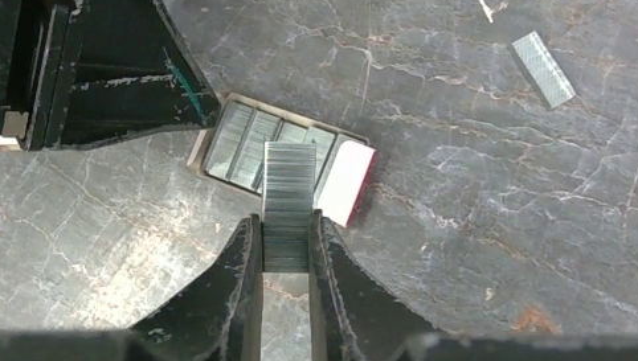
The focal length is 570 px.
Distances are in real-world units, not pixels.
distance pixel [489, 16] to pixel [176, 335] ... 234 mm.
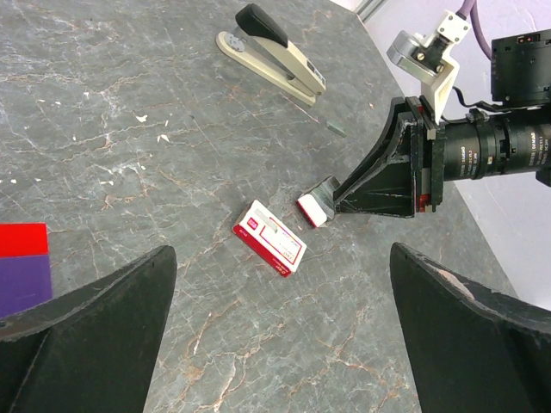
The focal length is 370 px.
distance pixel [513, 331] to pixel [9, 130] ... 305 mm.
